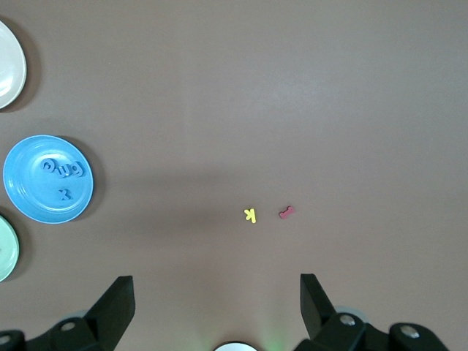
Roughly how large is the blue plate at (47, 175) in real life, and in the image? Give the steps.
Real size ≈ 19.8 cm
Edges: (14, 145), (81, 212)
Apparent size = sqrt((81 - 14)^2 + (212 - 145)^2) = 95 px
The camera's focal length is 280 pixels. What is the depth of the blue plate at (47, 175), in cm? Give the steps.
Distance = focal length * real size / apparent size = 280 * 19.8 / 95 = 58.4 cm
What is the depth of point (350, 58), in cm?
58.2
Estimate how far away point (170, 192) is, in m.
0.641
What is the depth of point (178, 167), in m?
0.631
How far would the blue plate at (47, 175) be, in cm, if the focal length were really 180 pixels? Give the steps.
Distance = focal length * real size / apparent size = 180 * 19.8 / 95 = 37.5 cm
